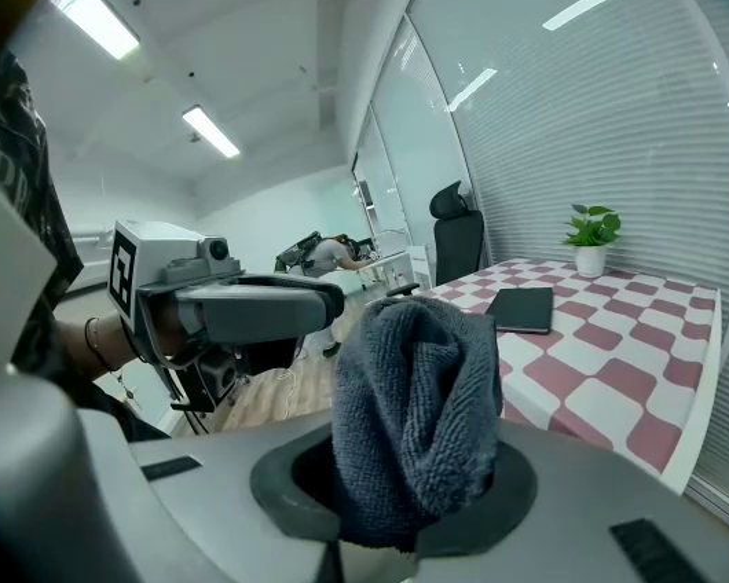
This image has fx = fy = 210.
Prompt: The spot at (275, 129) and the spot at (240, 281): which is further from the camera?
Response: The spot at (275, 129).

Prompt: How far is the spot at (493, 228) from me, looking through this camera? Use cm. Say it as you would aloud.
Response: Ninety-five centimetres.

Prompt: what is distance between the spot at (240, 281) and the spot at (461, 146)
Use cm. Say it as you would aloud.
Response: One hundred twenty-three centimetres.

